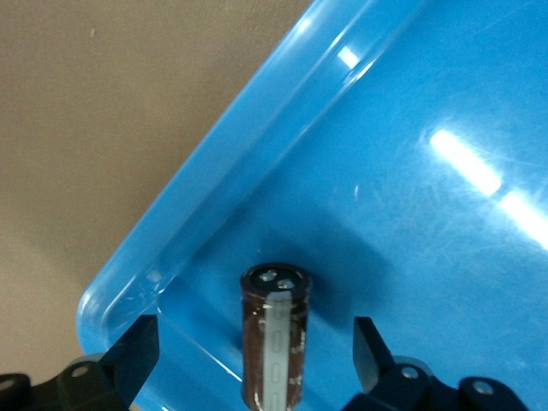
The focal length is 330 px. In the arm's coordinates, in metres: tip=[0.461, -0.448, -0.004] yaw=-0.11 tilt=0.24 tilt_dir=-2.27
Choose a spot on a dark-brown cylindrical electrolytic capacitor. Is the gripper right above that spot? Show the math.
Dark-brown cylindrical electrolytic capacitor: pixel (274, 335)
Where the gripper would land: (255, 334)
Error right in the picture ≈ 0.014 m
Error up in the picture ≈ 0.020 m
Picture right, in the arm's axes = (cos(yaw), sin(yaw)) = (cos(-0.11), sin(-0.11)) = (0.994, -0.110)
Picture up, in the arm's axes = (-sin(yaw), cos(yaw)) = (0.110, 0.994)
Move = error right * picture right + error up * picture up = 0.014 * (0.994, -0.110) + 0.020 * (0.110, 0.994) = (0.016, 0.018) m
New position = tip + move = (0.461, -0.448) + (0.016, 0.018) = (0.477, -0.430) m
Length of the move = sqrt(0.016^2 + 0.018^2) = 0.024 m
Lined up (within 0.02 m)? 0.024 >= 0.02, so no
